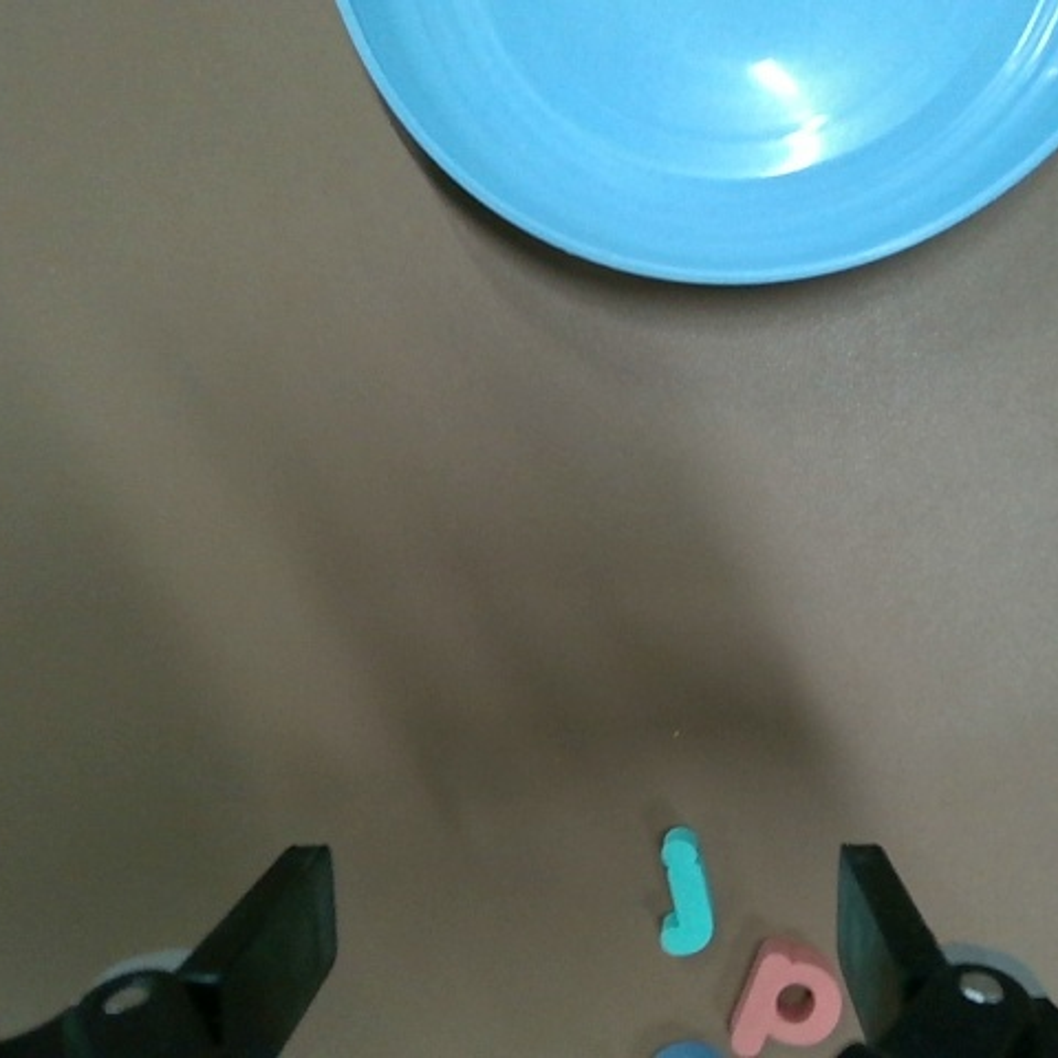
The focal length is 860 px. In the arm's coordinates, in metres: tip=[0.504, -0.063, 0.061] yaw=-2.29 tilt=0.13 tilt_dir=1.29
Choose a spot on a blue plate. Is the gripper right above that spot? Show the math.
Blue plate: pixel (695, 142)
Spot straight below the gripper: (634, 728)
Offset right in the image ≈ 0.019 m
Offset up in the image ≈ 0.152 m
Image right, in the arm's axes = (cos(yaw), sin(yaw)) = (cos(-2.29), sin(-2.29)) = (-0.659, -0.752)
Image up, in the arm's axes = (-sin(yaw), cos(yaw)) = (0.752, -0.659)
Move = offset right × image right + offset up × image up = 0.019 × (-0.659, -0.752) + 0.152 × (0.752, -0.659) = (0.102, -0.114) m
New position = tip + move = (0.504, -0.063) + (0.102, -0.114) = (0.606, -0.177) m
Distance to move = √(0.102² + (-0.114)²) = 0.153 m
Lined up (within 0.02 m)? 0.153 ≥ 0.02, so no
